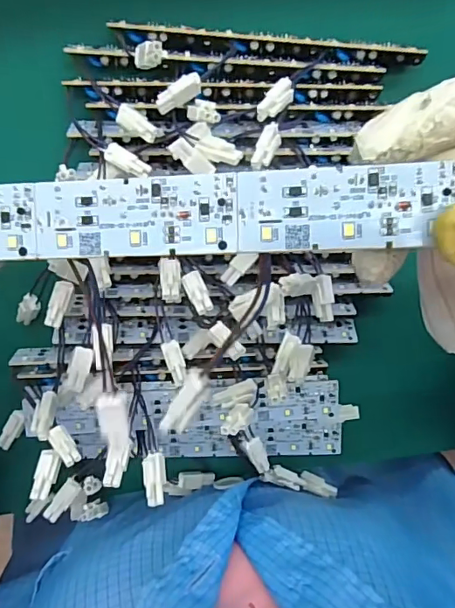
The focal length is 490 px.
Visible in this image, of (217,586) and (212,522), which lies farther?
(212,522)

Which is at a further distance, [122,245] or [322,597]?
[322,597]

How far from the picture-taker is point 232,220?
0.151 m

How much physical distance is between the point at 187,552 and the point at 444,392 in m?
0.243

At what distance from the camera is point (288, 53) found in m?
0.318

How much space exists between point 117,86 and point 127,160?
0.193 feet

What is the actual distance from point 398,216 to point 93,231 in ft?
0.302

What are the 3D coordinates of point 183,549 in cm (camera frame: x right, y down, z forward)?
(-2.0, 11.3, 22.1)

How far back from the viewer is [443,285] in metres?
0.171

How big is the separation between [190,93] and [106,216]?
154 millimetres

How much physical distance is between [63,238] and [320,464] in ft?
0.955

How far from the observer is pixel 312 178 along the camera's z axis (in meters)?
0.149

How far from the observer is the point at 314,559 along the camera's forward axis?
0.221 m

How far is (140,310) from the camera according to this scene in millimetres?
308

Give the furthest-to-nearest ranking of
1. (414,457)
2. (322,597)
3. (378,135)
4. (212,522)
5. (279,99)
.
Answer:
(414,457), (279,99), (212,522), (322,597), (378,135)

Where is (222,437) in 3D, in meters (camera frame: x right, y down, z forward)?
(-0.004, 0.090, 0.327)

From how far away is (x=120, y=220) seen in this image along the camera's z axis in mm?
154

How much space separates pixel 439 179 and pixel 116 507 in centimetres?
27.4

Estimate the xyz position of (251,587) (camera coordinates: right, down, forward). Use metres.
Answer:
(0.010, 0.129, 0.219)

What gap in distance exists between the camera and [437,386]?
0.377 metres

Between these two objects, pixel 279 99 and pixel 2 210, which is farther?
pixel 279 99

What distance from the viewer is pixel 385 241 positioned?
147 millimetres

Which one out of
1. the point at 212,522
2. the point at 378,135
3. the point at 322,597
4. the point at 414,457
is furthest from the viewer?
the point at 414,457
